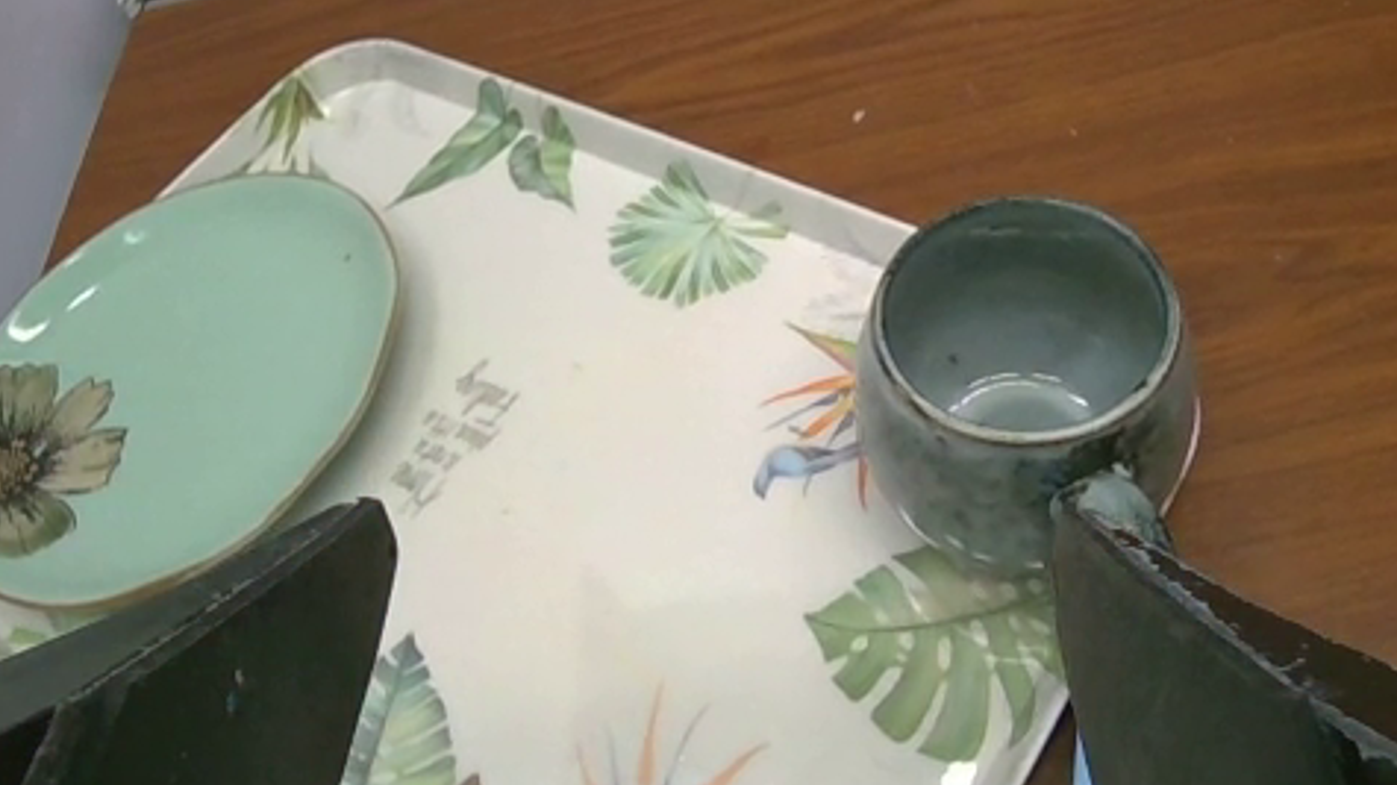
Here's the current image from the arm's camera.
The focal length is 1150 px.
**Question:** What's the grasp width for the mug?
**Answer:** roughly 8.8 centimeters

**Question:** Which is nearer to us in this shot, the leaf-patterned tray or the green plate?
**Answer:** The nearer one is the leaf-patterned tray.

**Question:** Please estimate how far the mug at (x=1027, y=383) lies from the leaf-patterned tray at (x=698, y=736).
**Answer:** Just about 15.2 centimeters.

